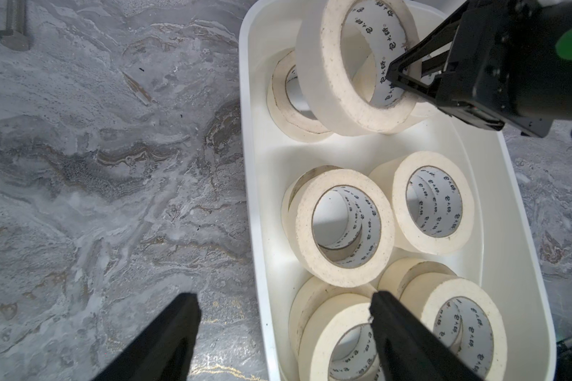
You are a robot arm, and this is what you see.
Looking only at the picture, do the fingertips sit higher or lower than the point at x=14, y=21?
Lower.
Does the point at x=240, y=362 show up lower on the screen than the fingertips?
Yes.
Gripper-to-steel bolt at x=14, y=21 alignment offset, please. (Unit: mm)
303 mm to the left; 106 mm up.
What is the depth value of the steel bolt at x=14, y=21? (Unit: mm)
269 mm.
